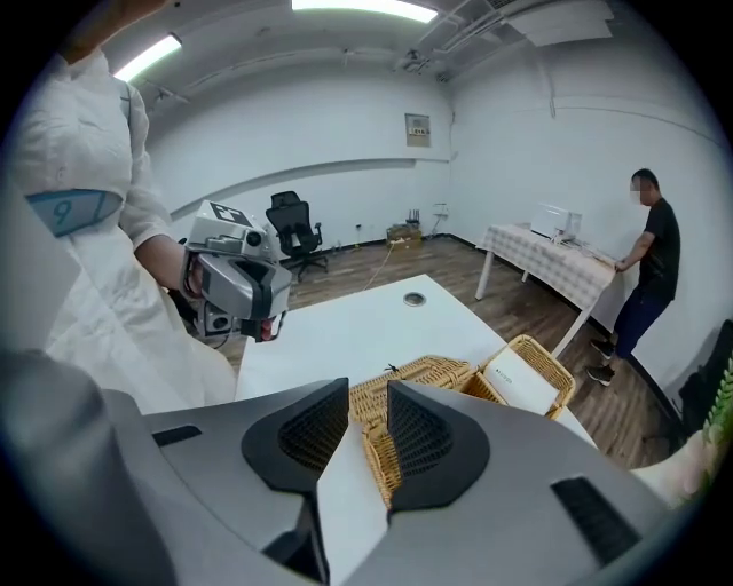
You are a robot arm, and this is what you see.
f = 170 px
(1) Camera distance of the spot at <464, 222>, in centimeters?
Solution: 262.9 cm
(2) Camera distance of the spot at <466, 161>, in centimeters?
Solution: 213.0 cm
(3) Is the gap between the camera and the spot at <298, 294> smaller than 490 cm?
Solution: yes
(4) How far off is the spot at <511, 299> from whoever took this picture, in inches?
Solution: 61.7 in
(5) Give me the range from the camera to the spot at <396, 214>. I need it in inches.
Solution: 111.1 in
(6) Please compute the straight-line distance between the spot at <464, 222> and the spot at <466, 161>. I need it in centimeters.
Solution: 101.1 cm
